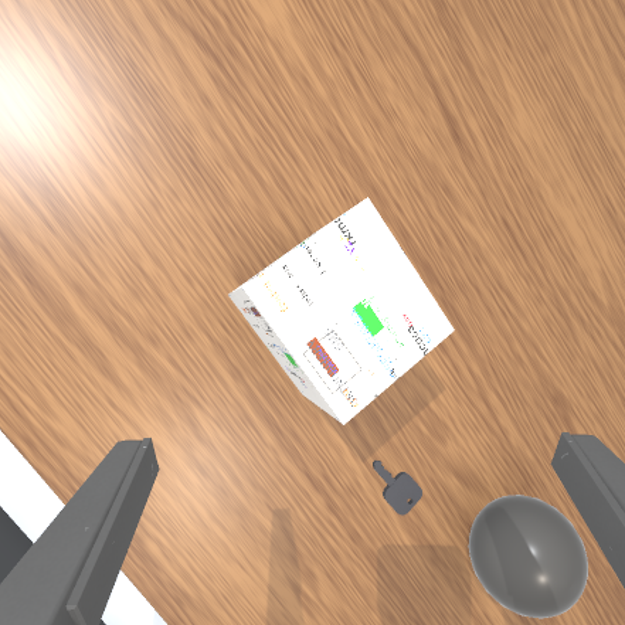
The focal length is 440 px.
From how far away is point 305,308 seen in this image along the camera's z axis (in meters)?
0.188

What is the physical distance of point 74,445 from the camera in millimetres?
237

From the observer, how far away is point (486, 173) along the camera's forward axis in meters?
0.303

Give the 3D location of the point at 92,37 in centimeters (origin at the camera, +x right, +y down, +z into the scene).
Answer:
(-11.7, -14.6, 24.0)

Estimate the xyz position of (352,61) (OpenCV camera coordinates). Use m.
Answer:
(0.025, -0.157, 0.278)

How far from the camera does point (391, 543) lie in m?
0.284

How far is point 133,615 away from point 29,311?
85.2cm

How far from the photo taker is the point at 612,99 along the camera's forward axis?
33.2cm

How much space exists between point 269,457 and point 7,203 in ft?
0.637

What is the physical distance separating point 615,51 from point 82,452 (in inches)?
17.93

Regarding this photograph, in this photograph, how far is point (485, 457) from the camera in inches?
11.90

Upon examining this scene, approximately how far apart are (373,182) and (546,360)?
0.585 ft

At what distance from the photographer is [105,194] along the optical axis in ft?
0.793

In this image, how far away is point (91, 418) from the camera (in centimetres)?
23.9
